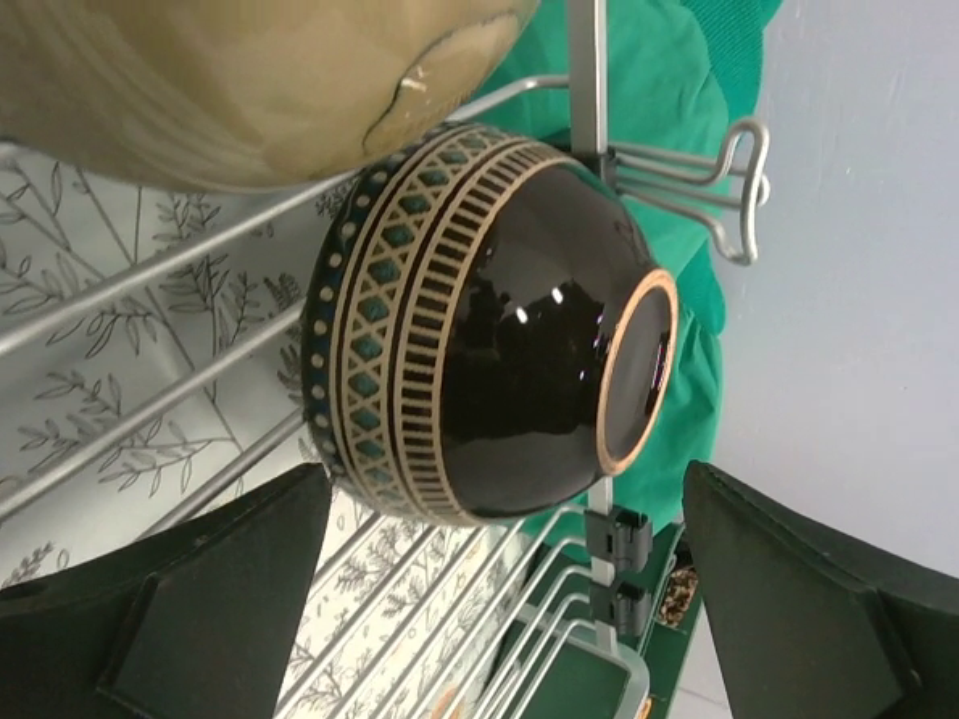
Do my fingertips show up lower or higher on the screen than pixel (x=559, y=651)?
The fingertips are higher in the photo.

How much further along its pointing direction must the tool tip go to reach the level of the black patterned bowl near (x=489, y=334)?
About 1.0 cm along the axis.

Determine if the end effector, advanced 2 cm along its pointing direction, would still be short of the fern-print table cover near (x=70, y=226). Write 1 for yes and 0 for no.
1

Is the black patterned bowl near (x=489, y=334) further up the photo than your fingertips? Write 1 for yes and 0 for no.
1.

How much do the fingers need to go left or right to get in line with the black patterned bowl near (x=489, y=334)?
Should be 0.3 cm to the left.

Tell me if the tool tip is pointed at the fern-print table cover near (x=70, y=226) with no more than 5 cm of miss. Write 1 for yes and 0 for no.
0

